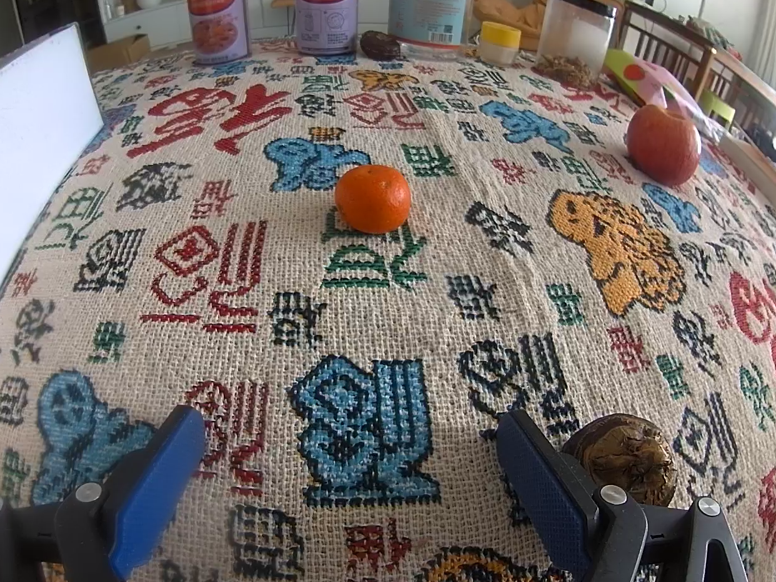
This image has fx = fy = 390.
Grasp planning: width of the orange tangerine at (x=373, y=197)? Answer in mm.
32

What distance separates the wrinkled brown fruit at (x=628, y=465) from the orange tangerine at (x=373, y=197)? Answer in mm.
133

what is distance of the orange tangerine at (x=373, y=197) to the camera
Answer in mm.
153

